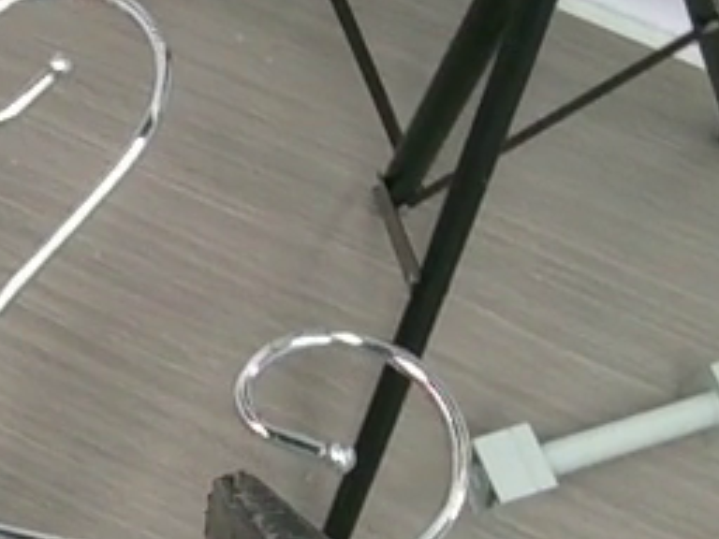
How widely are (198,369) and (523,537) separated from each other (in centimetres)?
17.1

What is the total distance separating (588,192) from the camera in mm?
694

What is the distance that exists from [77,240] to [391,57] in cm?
21.1

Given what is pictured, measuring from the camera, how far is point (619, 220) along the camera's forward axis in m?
0.69

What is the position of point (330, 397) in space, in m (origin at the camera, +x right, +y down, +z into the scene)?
(-0.016, 0.063, 0.606)

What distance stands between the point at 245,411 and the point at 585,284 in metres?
0.20

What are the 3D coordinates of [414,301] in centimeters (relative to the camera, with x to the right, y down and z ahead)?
(1.9, 1.3, 49.2)

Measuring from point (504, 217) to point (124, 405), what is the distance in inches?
8.93

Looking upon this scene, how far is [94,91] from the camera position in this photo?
0.65 metres

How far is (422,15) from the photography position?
0.73 meters

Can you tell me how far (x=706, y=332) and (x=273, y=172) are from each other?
9.12 inches

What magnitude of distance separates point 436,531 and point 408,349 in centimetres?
11.5

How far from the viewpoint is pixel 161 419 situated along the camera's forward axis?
0.58 m

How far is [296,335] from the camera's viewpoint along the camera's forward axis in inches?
23.79

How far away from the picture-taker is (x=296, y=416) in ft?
1.96

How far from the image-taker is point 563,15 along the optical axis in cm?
75.0

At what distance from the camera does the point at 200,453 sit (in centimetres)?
57.6

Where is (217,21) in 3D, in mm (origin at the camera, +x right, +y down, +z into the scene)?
(-81, -139, 693)
